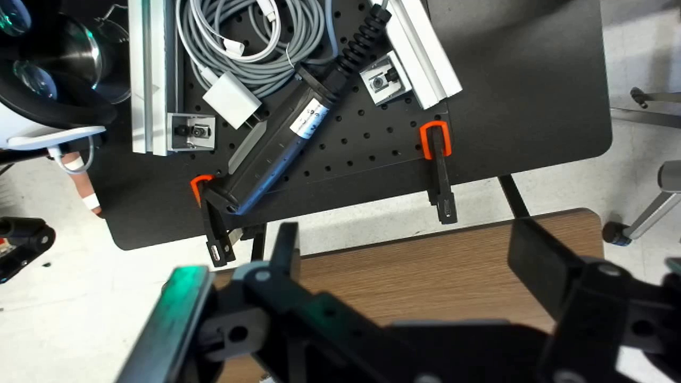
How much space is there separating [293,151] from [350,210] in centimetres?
85.5

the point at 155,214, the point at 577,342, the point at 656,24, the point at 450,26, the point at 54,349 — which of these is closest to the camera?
the point at 577,342

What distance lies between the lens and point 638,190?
1115 millimetres

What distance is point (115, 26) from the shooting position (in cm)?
47.6

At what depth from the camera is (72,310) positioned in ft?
5.199

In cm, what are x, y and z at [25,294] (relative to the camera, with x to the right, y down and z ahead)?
(-130.6, 42.0, 161.2)

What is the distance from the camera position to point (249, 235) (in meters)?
0.550

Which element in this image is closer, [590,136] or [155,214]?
[590,136]

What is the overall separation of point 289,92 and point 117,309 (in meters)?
1.477

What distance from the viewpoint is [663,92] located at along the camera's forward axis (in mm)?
1049

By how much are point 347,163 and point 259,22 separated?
191 millimetres

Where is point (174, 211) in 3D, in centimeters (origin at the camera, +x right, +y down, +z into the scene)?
(-23.1, 2.6, 53.9)

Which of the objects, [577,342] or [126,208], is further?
[126,208]

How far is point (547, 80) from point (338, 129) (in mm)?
244

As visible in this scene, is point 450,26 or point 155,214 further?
point 155,214

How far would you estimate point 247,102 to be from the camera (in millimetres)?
445

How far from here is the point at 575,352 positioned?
0.247ft

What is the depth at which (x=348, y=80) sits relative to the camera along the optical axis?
17.80 inches

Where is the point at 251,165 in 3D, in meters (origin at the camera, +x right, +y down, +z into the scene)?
(-0.101, -0.032, 0.440)

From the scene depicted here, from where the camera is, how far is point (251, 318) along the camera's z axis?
0.364ft

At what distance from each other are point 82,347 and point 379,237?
134.3cm

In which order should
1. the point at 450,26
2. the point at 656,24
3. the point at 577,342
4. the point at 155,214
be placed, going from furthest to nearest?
the point at 656,24
the point at 155,214
the point at 450,26
the point at 577,342

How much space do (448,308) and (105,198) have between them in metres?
0.507
